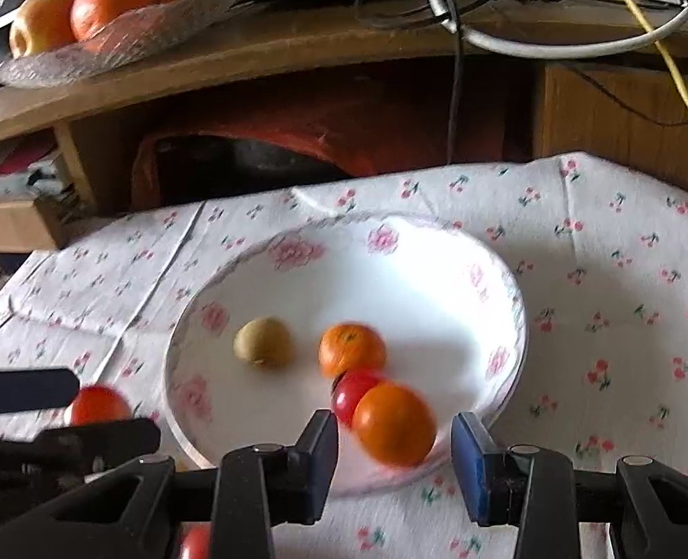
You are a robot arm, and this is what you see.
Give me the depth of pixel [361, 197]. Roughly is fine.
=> Around 37 centimetres.
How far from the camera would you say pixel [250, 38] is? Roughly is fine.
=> Around 34 centimetres.
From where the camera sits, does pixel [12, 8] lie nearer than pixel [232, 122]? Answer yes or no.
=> No.
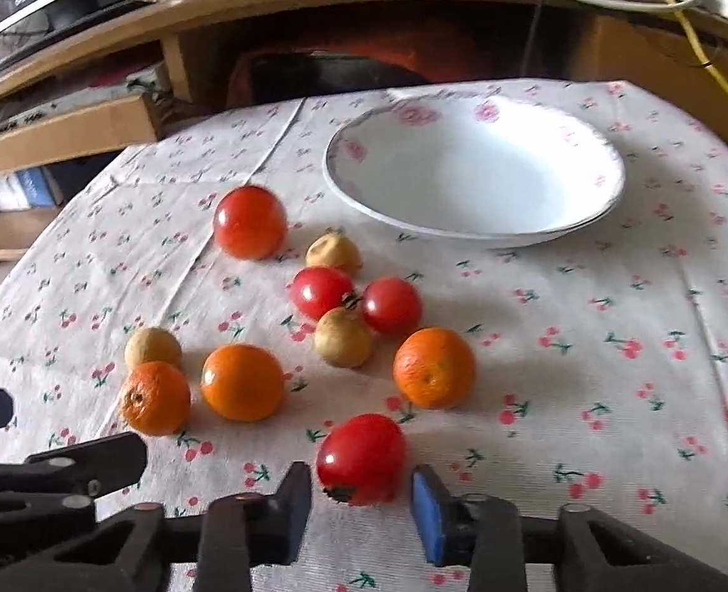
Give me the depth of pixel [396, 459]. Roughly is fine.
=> Around 16 centimetres.
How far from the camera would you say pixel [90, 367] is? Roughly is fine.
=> Around 23 centimetres.
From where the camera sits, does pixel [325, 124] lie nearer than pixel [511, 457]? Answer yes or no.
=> No.
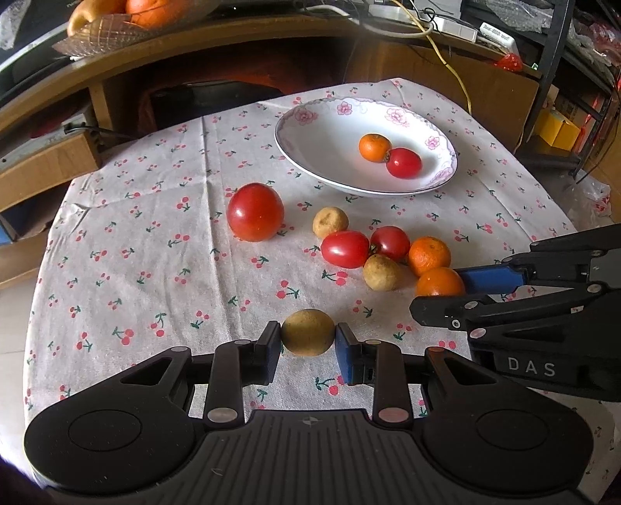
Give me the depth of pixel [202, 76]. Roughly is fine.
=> Around 34 centimetres.
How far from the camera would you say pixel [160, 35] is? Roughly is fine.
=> Around 23 centimetres.
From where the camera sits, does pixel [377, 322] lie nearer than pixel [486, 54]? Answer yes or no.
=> Yes.
